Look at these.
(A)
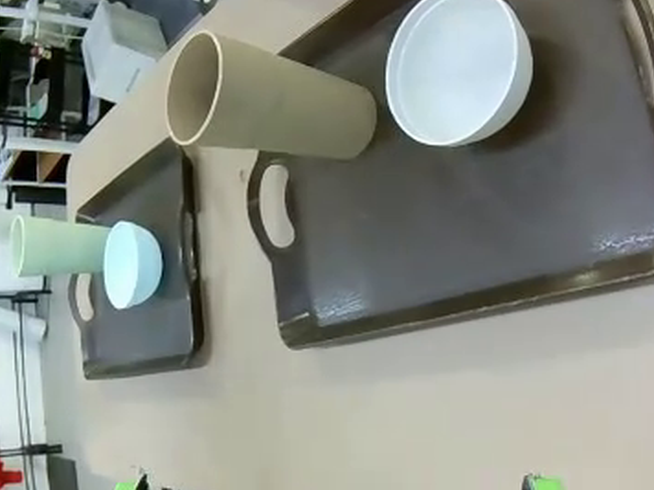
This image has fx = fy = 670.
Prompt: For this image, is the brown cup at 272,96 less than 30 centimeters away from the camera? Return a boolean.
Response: false

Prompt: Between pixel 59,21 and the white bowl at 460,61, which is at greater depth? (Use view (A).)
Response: As for pixel 59,21 and the white bowl at 460,61, the farther away is pixel 59,21.

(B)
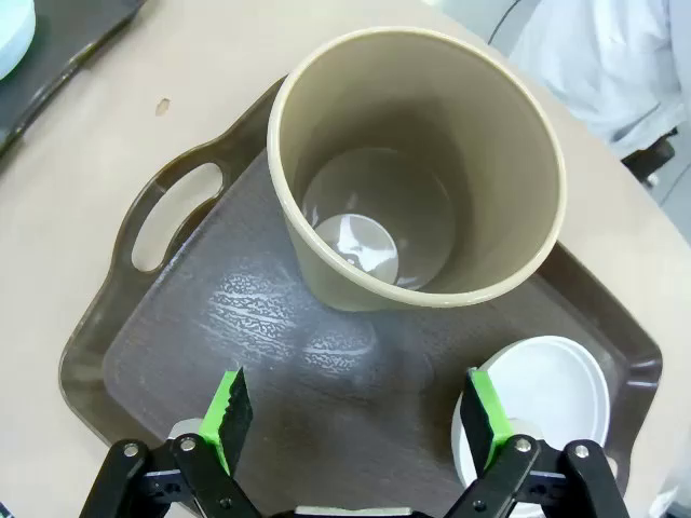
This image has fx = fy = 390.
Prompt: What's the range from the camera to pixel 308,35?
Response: The depth at pixel 308,35 is 29 centimeters.

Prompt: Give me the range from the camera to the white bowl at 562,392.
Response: From the lens, the white bowl at 562,392 is about 24 centimeters away.

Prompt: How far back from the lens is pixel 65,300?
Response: From where the picture was taken, pixel 65,300 is about 23 centimeters away.

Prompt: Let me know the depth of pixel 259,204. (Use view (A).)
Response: The depth of pixel 259,204 is 66 centimeters.

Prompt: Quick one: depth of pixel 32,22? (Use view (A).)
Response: Seen from the camera, pixel 32,22 lies at a depth of 285 centimeters.

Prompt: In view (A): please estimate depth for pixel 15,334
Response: Pixel 15,334 sits 393 centimeters from the camera.

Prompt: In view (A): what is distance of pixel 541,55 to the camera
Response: Seen from the camera, pixel 541,55 lies at a depth of 44 centimeters.

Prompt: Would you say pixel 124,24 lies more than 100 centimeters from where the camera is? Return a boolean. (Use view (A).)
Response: true

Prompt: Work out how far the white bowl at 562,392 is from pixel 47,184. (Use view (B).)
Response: As the crow flies, the white bowl at 562,392 to pixel 47,184 is 42 centimeters.

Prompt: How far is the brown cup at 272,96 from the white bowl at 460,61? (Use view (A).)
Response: Measured point to point, the brown cup at 272,96 and the white bowl at 460,61 are 14 centimeters apart.

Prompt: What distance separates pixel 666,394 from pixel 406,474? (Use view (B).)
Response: The distance from pixel 666,394 to pixel 406,474 is 28 centimeters.

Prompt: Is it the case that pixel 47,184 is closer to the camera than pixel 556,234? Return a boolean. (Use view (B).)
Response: false

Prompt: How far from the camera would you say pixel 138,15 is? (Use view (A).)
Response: By my estimate, pixel 138,15 is 280 centimeters from the camera.

